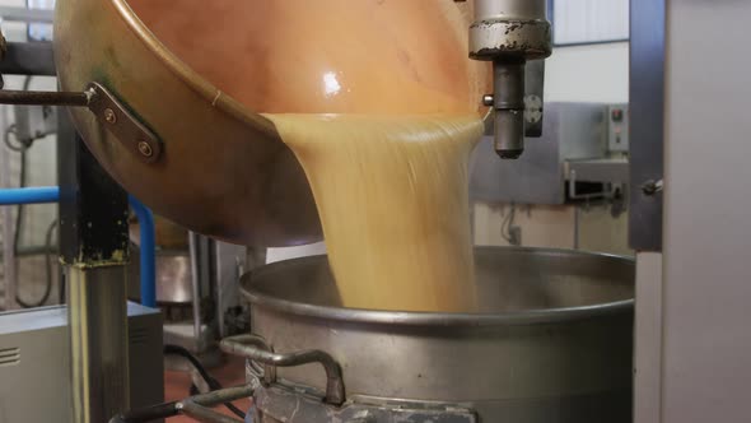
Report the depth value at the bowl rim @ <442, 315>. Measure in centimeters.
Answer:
About 187.6 cm.
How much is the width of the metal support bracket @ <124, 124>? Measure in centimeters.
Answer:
About 4.1 cm.
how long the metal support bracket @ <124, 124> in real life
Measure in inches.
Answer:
About 6.2 in.
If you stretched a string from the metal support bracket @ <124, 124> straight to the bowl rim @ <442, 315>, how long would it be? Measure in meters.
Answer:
About 0.611 m.
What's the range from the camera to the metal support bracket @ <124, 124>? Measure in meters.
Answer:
About 2.094 m.
